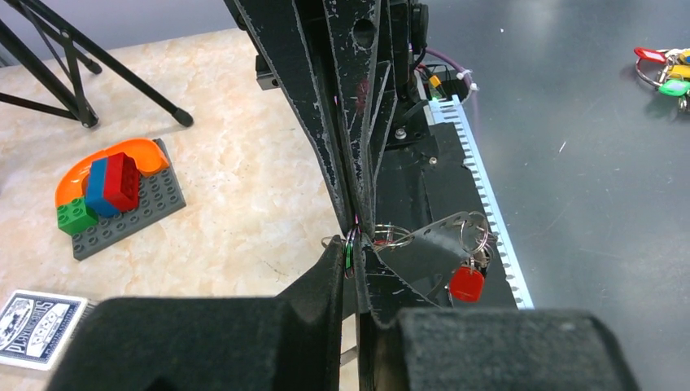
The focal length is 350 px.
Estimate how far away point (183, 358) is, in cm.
3.0
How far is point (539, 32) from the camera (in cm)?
49.9
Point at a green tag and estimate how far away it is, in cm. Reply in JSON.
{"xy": [674, 89], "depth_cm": 38.9}
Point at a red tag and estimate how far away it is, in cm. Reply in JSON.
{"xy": [648, 54], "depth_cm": 42.4}
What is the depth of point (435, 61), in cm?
49.7
